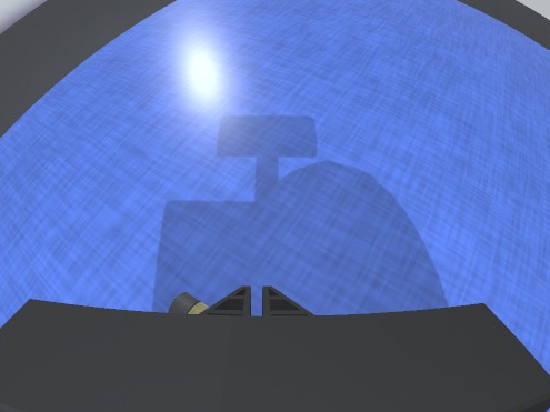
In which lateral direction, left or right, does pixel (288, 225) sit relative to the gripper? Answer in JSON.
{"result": "right"}
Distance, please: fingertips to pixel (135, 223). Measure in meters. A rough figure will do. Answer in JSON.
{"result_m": 0.12}
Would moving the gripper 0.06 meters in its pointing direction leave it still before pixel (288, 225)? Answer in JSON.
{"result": true}
